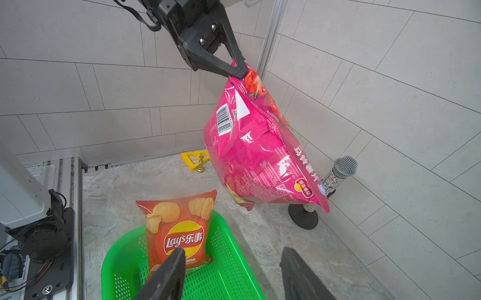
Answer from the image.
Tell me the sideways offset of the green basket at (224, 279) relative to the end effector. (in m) Best guess: 0.024 m to the left.
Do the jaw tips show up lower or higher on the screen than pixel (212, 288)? In the image, the jaw tips appear higher than pixel (212, 288).
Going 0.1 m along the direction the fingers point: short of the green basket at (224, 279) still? yes
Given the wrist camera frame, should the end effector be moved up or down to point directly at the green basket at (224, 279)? Needs to go down.
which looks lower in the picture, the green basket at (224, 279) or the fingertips In the picture, the green basket at (224, 279) appears lower than the fingertips.
